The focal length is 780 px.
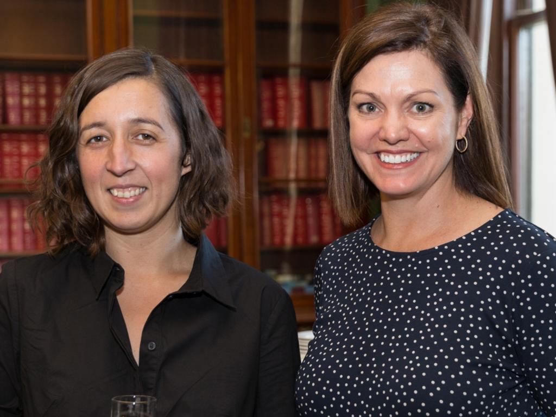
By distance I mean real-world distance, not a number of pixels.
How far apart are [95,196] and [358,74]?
0.64 meters

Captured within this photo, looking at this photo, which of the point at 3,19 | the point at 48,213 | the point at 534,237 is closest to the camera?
the point at 534,237

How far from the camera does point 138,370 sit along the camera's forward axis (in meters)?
1.69

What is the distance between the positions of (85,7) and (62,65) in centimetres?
32

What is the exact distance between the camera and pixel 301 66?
4430 millimetres

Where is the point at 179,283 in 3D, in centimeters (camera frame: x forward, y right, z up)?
(184, -23, -18)

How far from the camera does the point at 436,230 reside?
1727 mm

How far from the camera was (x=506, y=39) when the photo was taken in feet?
11.7

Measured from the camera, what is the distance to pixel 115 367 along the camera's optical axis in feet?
5.55

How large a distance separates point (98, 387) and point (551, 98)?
2.80 m

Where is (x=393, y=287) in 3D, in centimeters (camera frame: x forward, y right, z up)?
(172, 25, -17)

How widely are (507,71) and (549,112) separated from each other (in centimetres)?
33

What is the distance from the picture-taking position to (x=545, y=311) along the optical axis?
57.4 inches

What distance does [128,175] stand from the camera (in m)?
1.71

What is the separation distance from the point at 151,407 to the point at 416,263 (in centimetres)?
71

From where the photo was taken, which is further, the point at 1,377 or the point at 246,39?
the point at 246,39

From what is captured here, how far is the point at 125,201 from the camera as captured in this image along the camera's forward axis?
1.73m

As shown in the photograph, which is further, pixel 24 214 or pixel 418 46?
pixel 24 214

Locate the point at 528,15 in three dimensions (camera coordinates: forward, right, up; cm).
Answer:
(357, 114, 88)

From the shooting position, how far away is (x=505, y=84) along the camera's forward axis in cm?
354

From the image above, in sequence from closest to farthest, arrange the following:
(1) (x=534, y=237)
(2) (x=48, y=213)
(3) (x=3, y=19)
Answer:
(1) (x=534, y=237) → (2) (x=48, y=213) → (3) (x=3, y=19)

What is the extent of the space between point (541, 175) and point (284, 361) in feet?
7.78

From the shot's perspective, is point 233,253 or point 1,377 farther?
point 233,253
